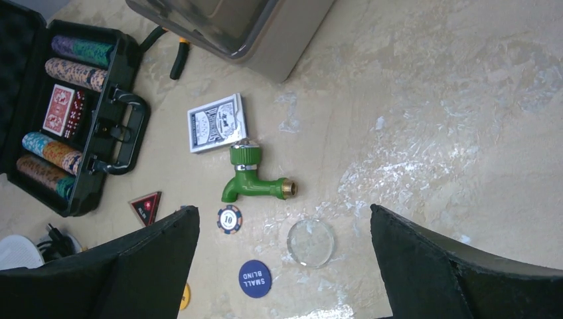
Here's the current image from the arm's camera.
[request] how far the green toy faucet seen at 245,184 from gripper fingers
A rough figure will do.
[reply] The gap between the jaw tips and the green toy faucet seen at 245,184 is about 23 centimeters.
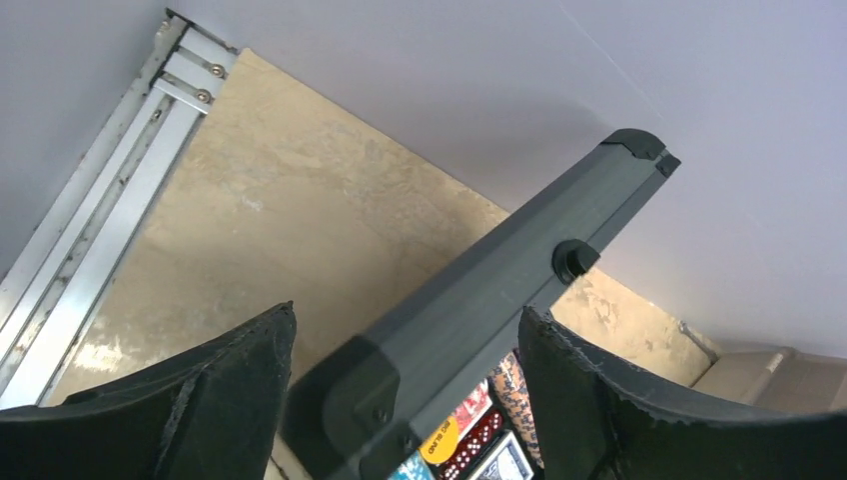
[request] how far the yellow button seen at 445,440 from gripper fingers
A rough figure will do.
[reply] The gap between the jaw tips and the yellow button seen at 445,440 is about 32 centimeters.
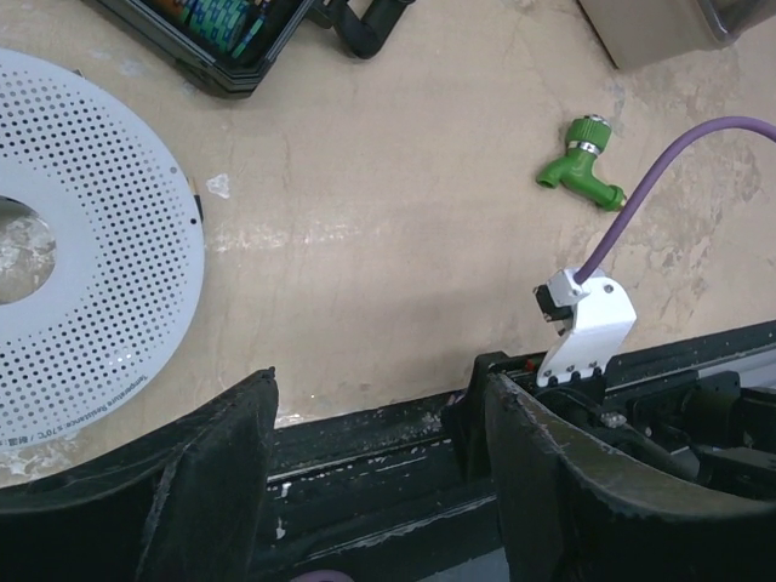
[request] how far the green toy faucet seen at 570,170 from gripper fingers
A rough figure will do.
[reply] The gap between the jaw tips and the green toy faucet seen at 570,170 is about 41 centimeters.
